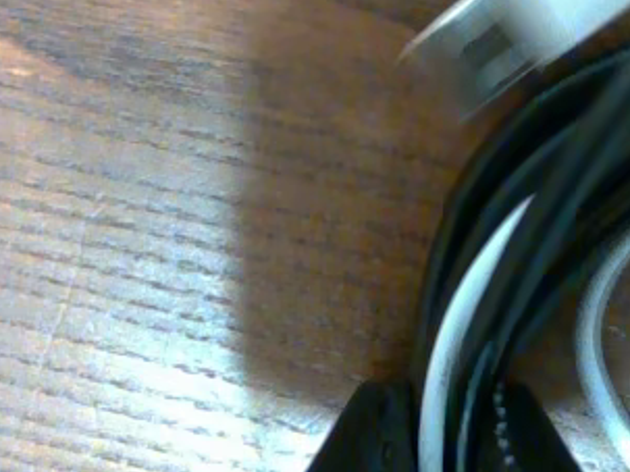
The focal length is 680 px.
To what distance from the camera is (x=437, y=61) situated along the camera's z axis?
0.274 ft

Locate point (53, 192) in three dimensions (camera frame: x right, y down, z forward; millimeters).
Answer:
(-34, -6, 99)

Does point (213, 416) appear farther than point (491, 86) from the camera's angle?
Yes

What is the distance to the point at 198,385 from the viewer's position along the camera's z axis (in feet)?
0.340

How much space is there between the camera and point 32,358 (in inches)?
4.23

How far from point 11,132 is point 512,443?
0.248 feet

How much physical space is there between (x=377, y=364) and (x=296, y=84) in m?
0.041

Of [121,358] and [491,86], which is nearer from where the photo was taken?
[491,86]

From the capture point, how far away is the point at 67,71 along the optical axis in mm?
93

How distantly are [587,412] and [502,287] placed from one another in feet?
0.089

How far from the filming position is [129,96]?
0.093 m

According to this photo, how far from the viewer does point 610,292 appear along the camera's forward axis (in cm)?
8.8

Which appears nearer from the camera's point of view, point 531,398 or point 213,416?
point 531,398

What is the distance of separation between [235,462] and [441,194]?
5.1 centimetres

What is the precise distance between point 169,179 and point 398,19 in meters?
0.037

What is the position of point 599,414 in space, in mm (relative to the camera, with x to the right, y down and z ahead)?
(41, 26, 93)

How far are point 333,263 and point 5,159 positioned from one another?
0.046m

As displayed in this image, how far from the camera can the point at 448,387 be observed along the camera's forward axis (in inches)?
3.51

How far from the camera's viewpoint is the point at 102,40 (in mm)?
91

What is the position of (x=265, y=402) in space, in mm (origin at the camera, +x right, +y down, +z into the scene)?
(-6, 24, 103)

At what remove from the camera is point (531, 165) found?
8.2 cm
